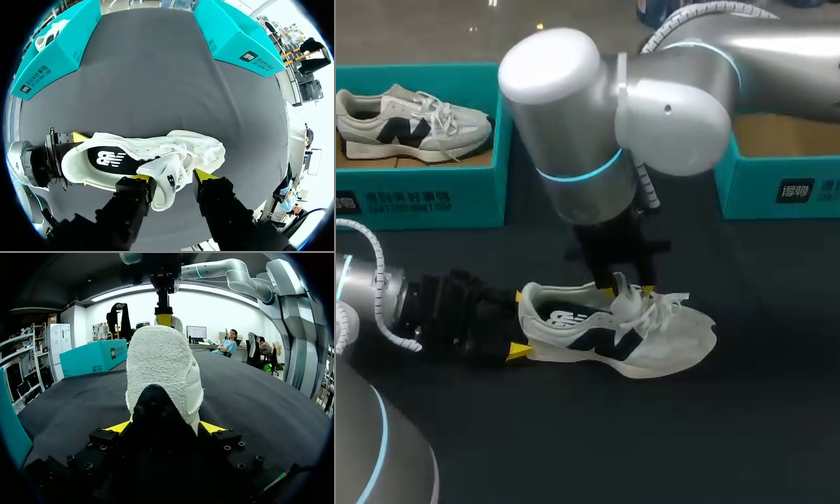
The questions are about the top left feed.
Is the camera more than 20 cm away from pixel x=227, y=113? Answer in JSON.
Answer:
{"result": true}
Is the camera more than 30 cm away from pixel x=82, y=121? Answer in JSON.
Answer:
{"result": false}
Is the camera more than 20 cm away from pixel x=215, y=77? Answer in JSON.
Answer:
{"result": true}
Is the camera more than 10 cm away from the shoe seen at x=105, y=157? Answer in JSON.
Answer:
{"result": true}
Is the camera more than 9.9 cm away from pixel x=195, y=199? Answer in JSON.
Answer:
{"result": true}
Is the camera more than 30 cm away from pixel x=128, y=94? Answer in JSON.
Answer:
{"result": false}
